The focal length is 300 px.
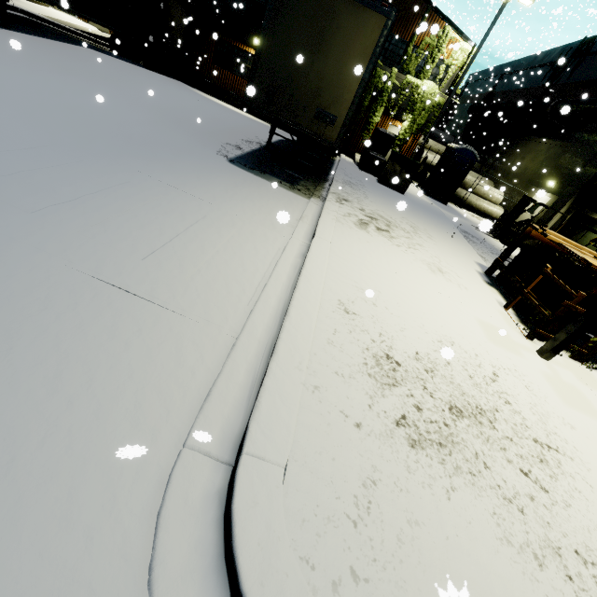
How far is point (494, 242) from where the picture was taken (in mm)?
13922

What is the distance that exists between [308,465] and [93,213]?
13.6 ft

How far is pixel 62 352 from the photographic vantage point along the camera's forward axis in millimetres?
2432

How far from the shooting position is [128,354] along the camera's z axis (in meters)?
2.64

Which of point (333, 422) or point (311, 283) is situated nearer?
point (333, 422)

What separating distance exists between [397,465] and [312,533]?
973 millimetres

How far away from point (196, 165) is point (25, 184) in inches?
143

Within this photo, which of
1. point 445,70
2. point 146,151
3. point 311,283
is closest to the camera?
point 311,283

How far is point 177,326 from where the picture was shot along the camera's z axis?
311cm

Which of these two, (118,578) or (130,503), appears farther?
(130,503)

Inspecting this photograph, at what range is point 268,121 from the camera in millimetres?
22344

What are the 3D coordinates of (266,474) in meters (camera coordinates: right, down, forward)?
(-0.22, 1.19, 2.02)

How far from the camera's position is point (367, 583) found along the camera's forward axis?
179 cm

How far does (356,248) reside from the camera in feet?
19.8

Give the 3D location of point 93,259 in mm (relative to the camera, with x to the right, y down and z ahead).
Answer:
(-2318, -438, 3379)

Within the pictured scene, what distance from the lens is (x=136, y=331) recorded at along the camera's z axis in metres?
2.86

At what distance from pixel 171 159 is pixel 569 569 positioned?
8.45 m

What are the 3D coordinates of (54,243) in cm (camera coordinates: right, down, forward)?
(-272, -61, 333)

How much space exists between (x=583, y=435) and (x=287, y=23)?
359 inches

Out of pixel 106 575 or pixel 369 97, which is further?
pixel 369 97

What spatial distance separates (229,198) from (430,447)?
219 inches

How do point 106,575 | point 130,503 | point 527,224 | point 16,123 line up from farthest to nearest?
point 527,224 > point 16,123 > point 130,503 > point 106,575

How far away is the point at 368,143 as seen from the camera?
5871 mm
